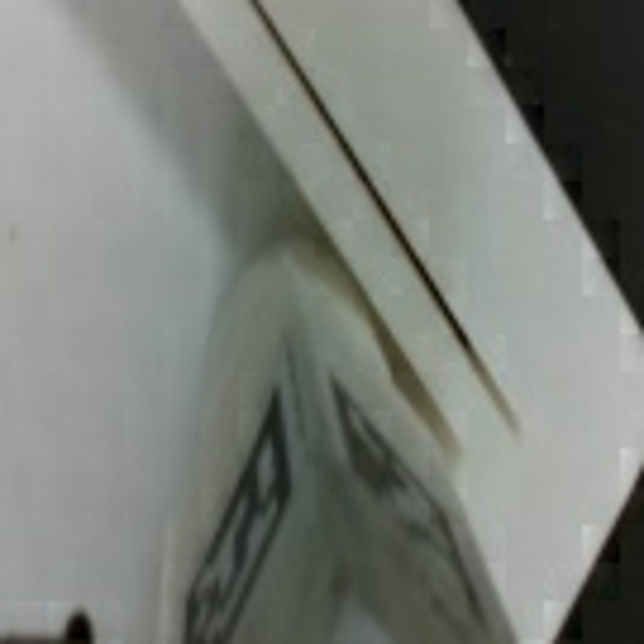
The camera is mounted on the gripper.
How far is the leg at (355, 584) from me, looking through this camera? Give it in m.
Approximately 0.061 m.
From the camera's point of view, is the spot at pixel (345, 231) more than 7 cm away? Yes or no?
yes
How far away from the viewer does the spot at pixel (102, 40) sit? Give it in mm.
Looks like 134 mm.
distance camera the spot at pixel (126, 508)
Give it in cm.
That's 14.7 cm.
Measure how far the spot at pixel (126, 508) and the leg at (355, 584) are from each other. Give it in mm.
Just about 95 mm.
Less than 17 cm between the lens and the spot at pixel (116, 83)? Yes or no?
yes
